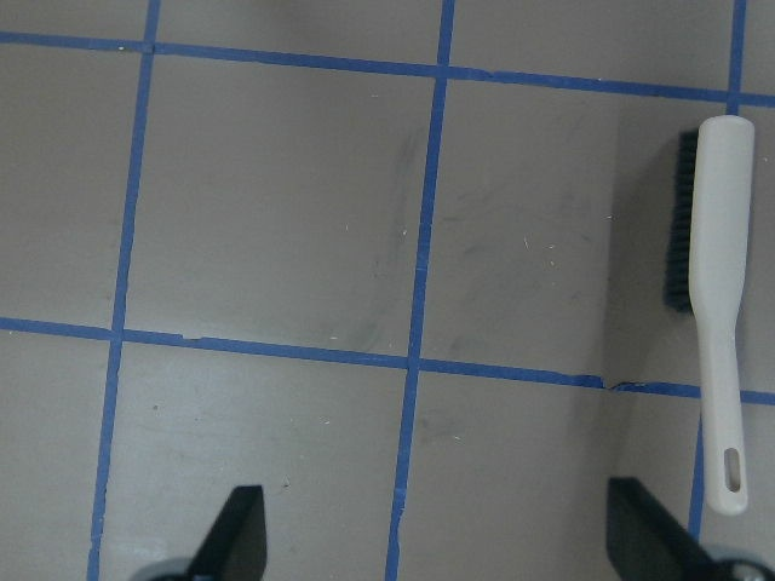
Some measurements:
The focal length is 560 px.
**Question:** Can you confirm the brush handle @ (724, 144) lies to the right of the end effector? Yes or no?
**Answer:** Yes

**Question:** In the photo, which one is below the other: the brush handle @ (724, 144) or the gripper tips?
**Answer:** The gripper tips

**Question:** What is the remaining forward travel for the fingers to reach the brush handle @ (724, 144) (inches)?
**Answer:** 10.1 in

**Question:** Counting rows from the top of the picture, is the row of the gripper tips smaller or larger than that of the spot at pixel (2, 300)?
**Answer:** Larger

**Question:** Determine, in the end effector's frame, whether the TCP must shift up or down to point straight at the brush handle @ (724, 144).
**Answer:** Up

